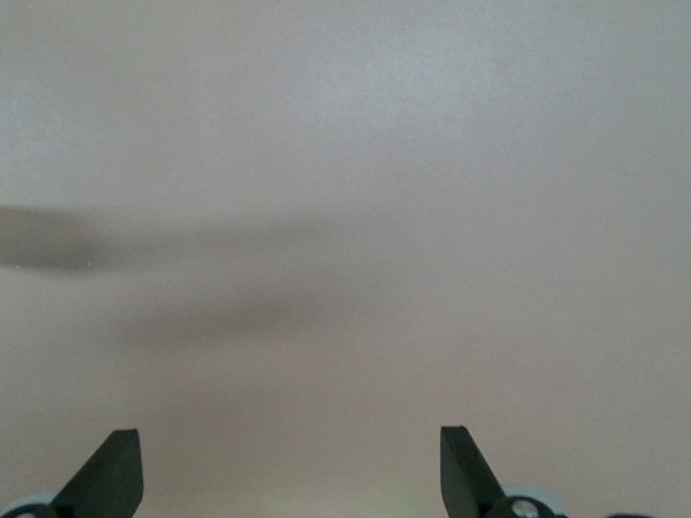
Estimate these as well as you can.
[request] How far is the surface at (149,377) from where the picture was taken, in inches? No need to be exact. Tell me briefly.
[reply] It's roughly 25 inches from the lens.
[request] Estimate how far from the lens the surface at (494,308) is. In inches, please. No need to be exact. Tell me briefly.
[reply] Approximately 25 inches.
[request] How far from the camera would you say the surface at (589,205) is, in inches? No need to be exact. Tell me briefly.
[reply] It's 24 inches away.
[request] Need the farther of the surface at (225,154) and the surface at (388,445) from the camera. Tell me briefly.
[reply] Looks like the surface at (388,445).
[request] What distance separates the surface at (333,283) from the camera, in inches? No need to be exact. Tell me briefly.
[reply] I'd say 24 inches.
